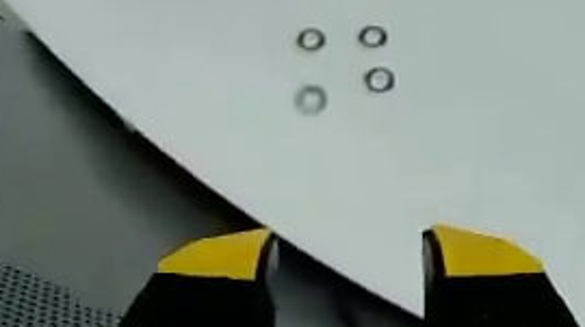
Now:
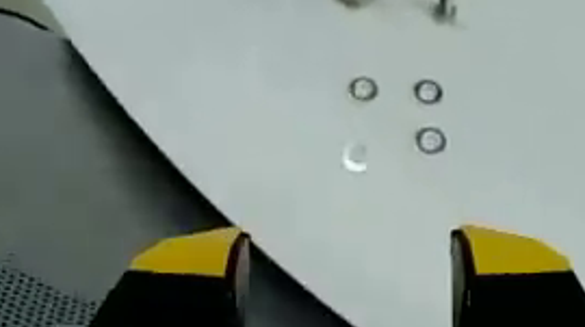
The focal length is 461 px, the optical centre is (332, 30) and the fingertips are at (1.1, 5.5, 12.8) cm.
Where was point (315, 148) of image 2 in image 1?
[267, 97]
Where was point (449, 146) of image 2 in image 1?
[397, 83]
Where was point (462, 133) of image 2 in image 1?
[410, 70]
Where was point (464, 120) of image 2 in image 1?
[411, 59]
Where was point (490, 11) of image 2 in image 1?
out of view
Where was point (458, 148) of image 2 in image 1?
[406, 85]
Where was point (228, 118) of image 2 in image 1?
[182, 80]
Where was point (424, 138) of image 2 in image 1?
[373, 78]
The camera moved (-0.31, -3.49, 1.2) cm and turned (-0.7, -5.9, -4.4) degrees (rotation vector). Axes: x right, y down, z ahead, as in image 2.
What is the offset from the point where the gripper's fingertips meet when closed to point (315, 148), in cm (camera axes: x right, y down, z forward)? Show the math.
Same point in image 1: (267, 97)
Lens distortion: small
Corrected for the turn = (267, 97) rotated by (0.7, 5.9, 4.4) degrees = (310, 87)
Parallax in y = 87 − 148 = -61 px
Pixels from centre = 87 − 30 = 57 px
Depth = (focal length × move down − pixels from centre × move ahead) / parallax = (461 × (-3.49) − 57 × 1.2) / (-61) = (-1608.89 − 68.4) / (-61) = -1677.29 / (-61) = 27.5 cm
Right of the camera ≈ -1.1 cm
Down from the camera ≈ 7.2 cm
Offset = (right, down, depth) − fingertips = (-1.1, 7.2, 27.5) − (1.1, 5.5, 12.8) = (-2.2, 1.7, 14.7) cm
Would the fingertips close on that exact spot? no
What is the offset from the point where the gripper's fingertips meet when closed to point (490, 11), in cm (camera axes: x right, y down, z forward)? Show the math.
Same point in image 1: out of view, so can't triangulate
Depth by eye ≈ 31.4 cm
Right of the camera ≈ 11.2 cm
Down from the camera ≈ -1.4 cm
Offset = (right, down, depth) − fingertips = (11.2, -1.4, 31.4) − (1.1, 5.5, 12.8) = (10.1, -6.9, 18.6) cm
Would the fingertips close on that exact spot? no
